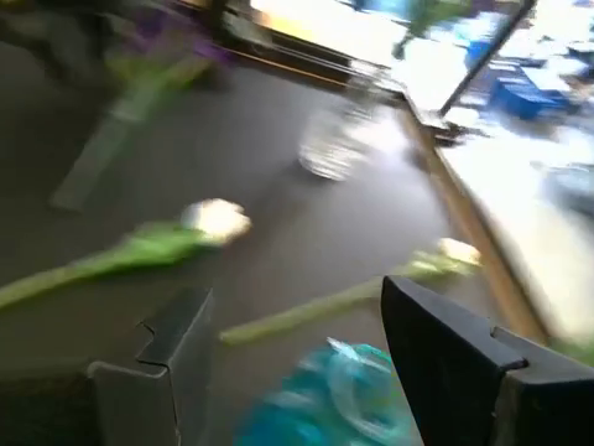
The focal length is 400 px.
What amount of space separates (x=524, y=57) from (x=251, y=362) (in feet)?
12.922

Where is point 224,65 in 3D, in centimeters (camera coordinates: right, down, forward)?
(-10.5, -22.9, 57.9)

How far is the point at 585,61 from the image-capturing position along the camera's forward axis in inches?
134.13

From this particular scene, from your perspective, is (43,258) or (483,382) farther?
(43,258)

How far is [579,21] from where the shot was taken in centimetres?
323.1

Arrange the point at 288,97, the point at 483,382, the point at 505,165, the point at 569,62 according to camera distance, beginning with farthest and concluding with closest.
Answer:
the point at 569,62 → the point at 505,165 → the point at 288,97 → the point at 483,382

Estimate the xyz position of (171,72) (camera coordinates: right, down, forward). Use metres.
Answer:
(-0.162, -0.194, 0.512)

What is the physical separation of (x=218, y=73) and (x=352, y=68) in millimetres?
269

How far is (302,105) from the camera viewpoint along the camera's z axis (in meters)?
0.598

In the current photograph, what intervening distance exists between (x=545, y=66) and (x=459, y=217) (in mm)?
3691

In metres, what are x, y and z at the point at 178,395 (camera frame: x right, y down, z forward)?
(-0.020, 0.029, 0.066)

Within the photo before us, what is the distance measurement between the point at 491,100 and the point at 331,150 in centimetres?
355.9

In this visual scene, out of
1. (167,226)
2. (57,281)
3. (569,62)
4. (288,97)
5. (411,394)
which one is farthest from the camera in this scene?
(569,62)

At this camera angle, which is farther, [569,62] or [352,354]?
[569,62]

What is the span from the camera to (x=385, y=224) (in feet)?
1.640

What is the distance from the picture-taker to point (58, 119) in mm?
386

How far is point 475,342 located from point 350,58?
29.51 inches

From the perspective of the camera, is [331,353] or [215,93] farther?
[215,93]

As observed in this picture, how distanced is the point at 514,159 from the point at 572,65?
109.7 centimetres

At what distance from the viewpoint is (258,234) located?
40.2 cm

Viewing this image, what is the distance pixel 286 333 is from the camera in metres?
0.345

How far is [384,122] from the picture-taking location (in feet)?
2.218

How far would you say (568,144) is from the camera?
3.757 m
